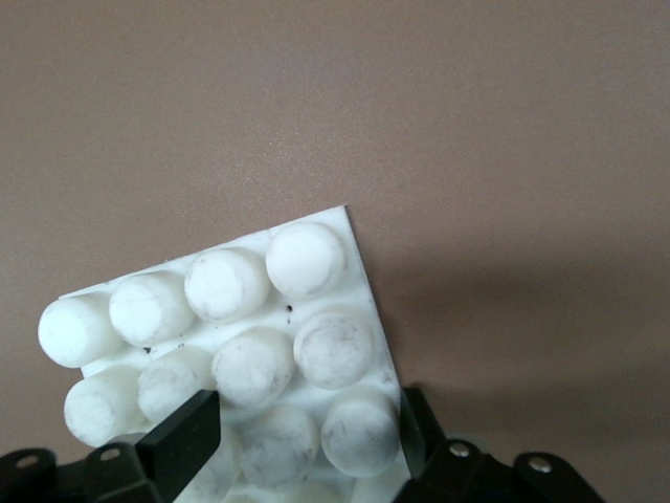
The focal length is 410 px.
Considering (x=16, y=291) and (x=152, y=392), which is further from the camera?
(x=16, y=291)

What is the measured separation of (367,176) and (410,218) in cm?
2.3

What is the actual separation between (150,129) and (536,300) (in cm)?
16.6

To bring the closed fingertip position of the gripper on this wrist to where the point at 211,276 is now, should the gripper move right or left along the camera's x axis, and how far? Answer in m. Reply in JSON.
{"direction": "left", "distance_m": 0.034}

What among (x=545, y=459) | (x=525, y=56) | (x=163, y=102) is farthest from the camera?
(x=163, y=102)

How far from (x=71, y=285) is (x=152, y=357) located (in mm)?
53

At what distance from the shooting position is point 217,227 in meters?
0.165

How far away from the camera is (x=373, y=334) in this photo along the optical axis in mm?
147

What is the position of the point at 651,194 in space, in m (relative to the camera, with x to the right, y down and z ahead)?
(0.108, -0.020, 0.137)

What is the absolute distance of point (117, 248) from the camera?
0.569ft

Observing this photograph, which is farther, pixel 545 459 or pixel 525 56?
pixel 525 56

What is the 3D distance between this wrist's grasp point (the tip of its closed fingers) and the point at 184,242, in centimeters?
8.3

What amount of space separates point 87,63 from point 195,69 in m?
0.050

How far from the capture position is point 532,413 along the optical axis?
147 mm

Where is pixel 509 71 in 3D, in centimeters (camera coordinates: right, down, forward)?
(6.1, -6.4, 14.3)

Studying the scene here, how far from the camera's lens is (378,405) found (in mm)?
144

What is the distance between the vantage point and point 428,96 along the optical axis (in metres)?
0.148

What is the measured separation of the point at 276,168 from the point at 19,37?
0.433 ft

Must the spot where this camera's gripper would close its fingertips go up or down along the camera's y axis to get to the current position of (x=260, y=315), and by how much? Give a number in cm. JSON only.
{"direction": "up", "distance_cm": 3.5}

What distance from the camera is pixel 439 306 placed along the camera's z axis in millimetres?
151

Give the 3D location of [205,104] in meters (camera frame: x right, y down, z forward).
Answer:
(-0.053, -0.060, 0.163)

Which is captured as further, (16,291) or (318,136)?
(16,291)

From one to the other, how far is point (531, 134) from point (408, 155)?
0.043 metres

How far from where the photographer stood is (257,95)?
0.522 feet

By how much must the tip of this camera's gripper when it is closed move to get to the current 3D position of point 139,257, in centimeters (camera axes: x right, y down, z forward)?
(-7.4, -5.8, 0.8)

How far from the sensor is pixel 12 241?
183mm

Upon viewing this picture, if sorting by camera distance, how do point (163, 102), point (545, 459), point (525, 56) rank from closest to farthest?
point (545, 459) → point (525, 56) → point (163, 102)
